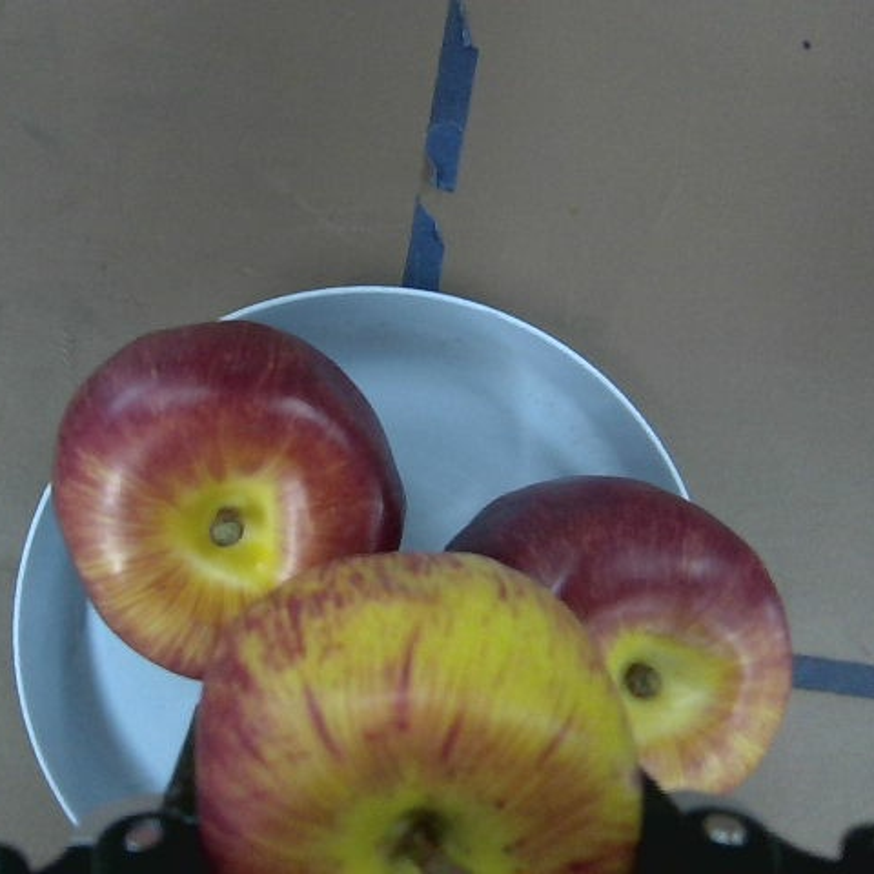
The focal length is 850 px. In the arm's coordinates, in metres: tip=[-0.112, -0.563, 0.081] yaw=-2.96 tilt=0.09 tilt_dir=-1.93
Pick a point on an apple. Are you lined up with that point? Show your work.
Apple: pixel (680, 605)
Going straight down, the gripper lands at: (391, 741)
Error right in the picture ≈ 0.061 m
Error up in the picture ≈ 0.021 m
Picture right, in the arm's axes = (cos(yaw), sin(yaw)) = (cos(-2.96), sin(-2.96)) = (-0.984, -0.181)
Picture up, in the arm's axes = (-sin(yaw), cos(yaw)) = (0.181, -0.984)
Move = error right × picture right + error up × picture up = 0.061 × (-0.984, -0.181) + 0.021 × (0.181, -0.984) = (-0.056, -0.032) m
New position = tip + move = (-0.112, -0.563) + (-0.056, -0.032) = (-0.168, -0.595) m
Length of the move = √((-0.056)² + (-0.032)²) = 0.064 m
Lined up (within 0.02 m)? 0.064 ≥ 0.02, so no
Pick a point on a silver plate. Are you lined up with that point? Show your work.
Silver plate: pixel (490, 408)
Going straight down, the gripper lands at: (391, 741)
Error right in the picture ≈ 0.037 m
Error up in the picture ≈ 0.062 m
Picture right, in the arm's axes = (cos(yaw), sin(yaw)) = (cos(-2.96), sin(-2.96)) = (-0.984, -0.181)
Picture up, in the arm's axes = (-sin(yaw), cos(yaw)) = (0.181, -0.984)
Move = error right × picture right + error up × picture up = 0.037 × (-0.984, -0.181) + 0.062 × (0.181, -0.984) = (-0.025, -0.068) m
New position = tip + move = (-0.112, -0.563) + (-0.025, -0.068) = (-0.137, -0.631) m
Length of the move = √((-0.025)² + (-0.068)²) = 0.072 m
Lined up (within 0.02 m)? 0.072 ≥ 0.02, so no
